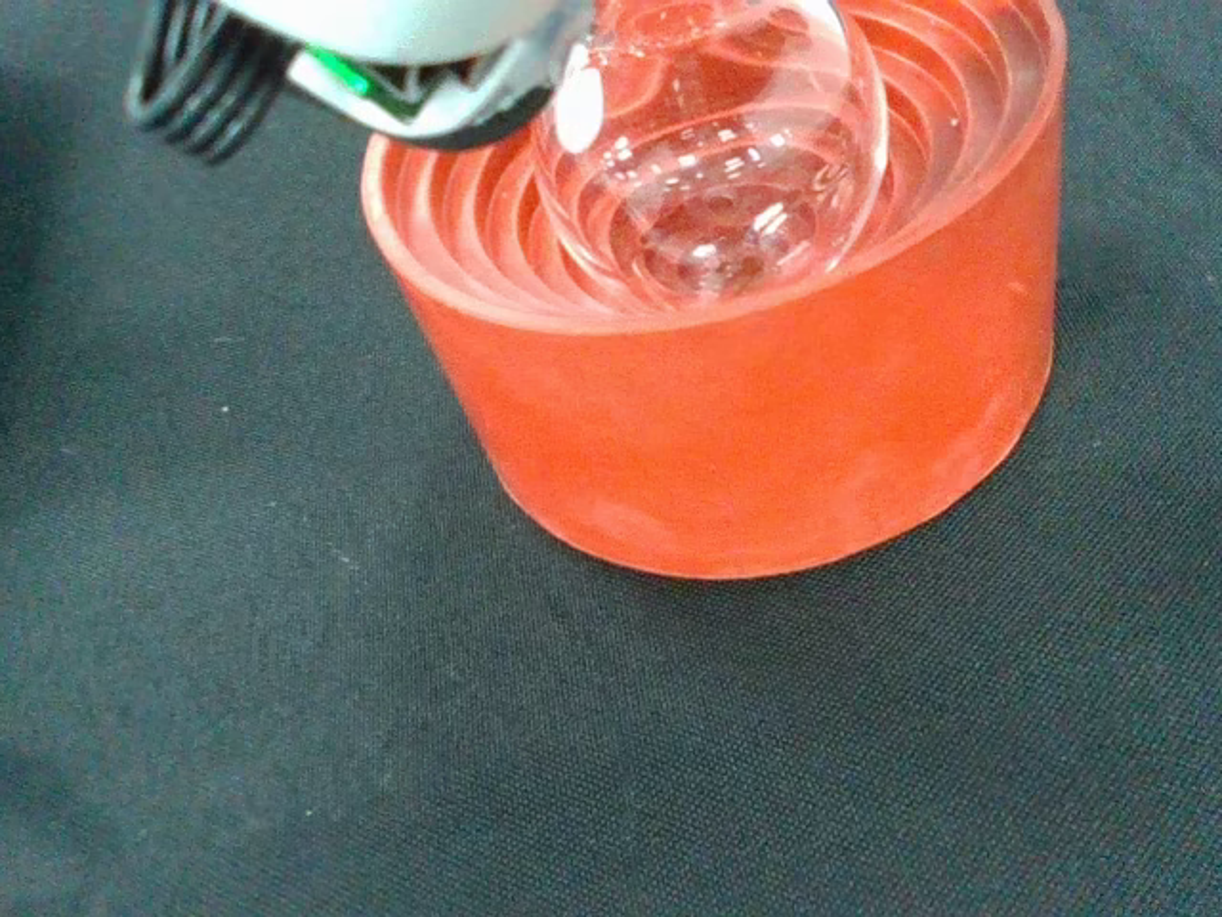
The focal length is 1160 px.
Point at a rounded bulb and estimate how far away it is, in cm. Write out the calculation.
Pixel: (711, 138)
Edge pixels: (535, 151), (884, 151)
Span in the image = 884 - 535 = 349 px
Physical span ≈ 4.8 cm
Distance from the camera = focal length × physical span / span in the image = 1160 × 4.8 / 349 = 16.0 cm
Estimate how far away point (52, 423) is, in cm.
22.2
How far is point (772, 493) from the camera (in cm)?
15.1
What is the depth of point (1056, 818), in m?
0.138
